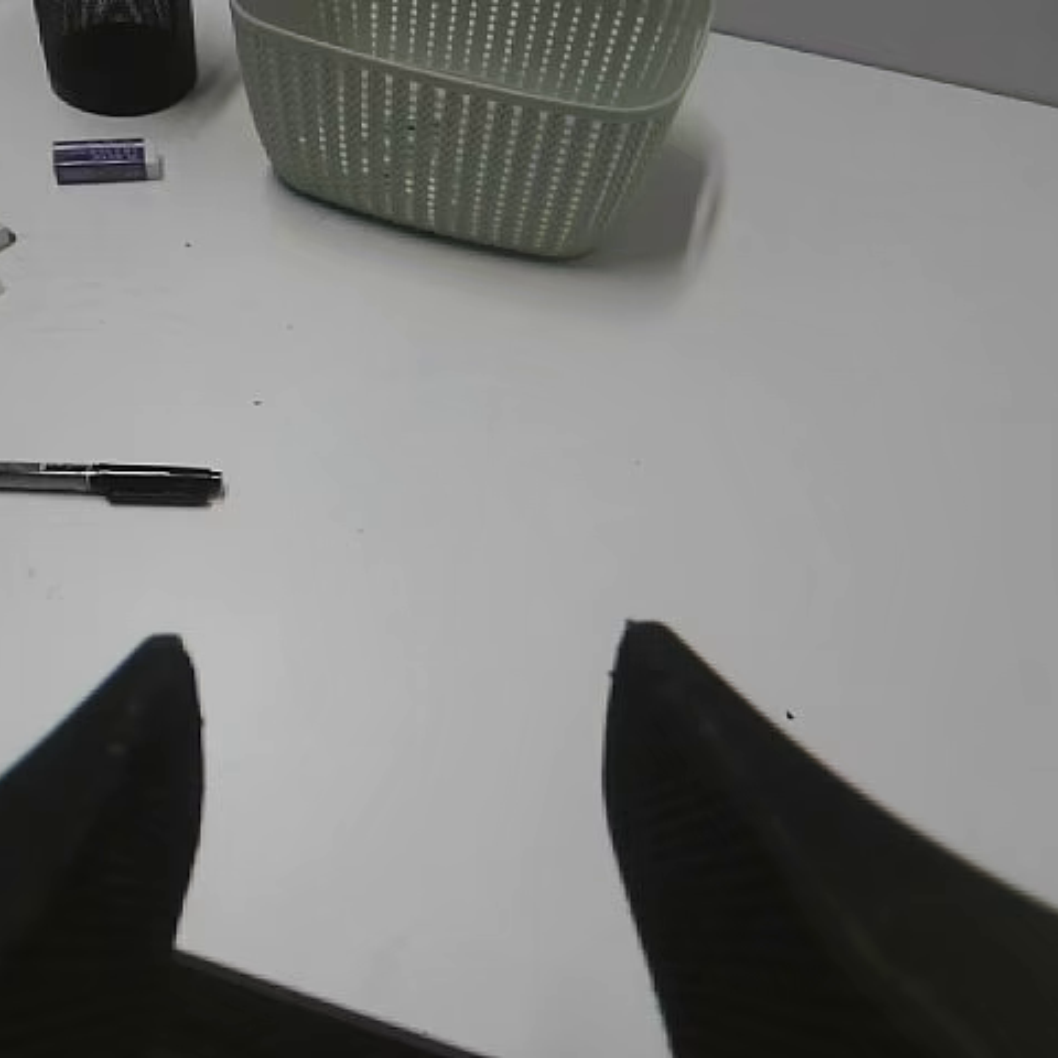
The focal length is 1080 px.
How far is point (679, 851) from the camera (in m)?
0.10
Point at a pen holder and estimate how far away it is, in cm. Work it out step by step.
Pixel: (113, 45)
Endpoints: (45, 58), (195, 58)
Size in pixels = 195 − 45 = 150 px
Physical size ≈ 7.3 cm
Depth = focal length × physical size ÷ size in pixels = 1080 × 7.3 ÷ 150 = 52.6 cm
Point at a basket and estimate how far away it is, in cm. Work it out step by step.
Pixel: (461, 113)
Endpoints: (256, 130), (671, 130)
Size in pixels = 671 − 256 = 415 px
Physical size ≈ 18.7 cm
Depth = focal length × physical size ÷ size in pixels = 1080 × 18.7 ÷ 415 = 48.7 cm
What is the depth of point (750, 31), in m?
0.65
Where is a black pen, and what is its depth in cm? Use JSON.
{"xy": [34, 472], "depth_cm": 40.7}
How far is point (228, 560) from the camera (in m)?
0.40
